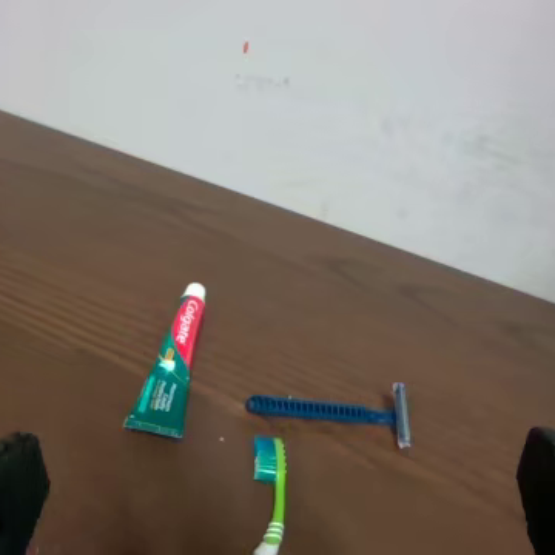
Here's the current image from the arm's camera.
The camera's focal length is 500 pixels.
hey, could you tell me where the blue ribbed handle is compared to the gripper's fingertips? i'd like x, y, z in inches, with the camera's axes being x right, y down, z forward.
(-0.1, 2.0, 9.3)
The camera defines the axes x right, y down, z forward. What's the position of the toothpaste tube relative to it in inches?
(-2.7, 3.2, 11.6)
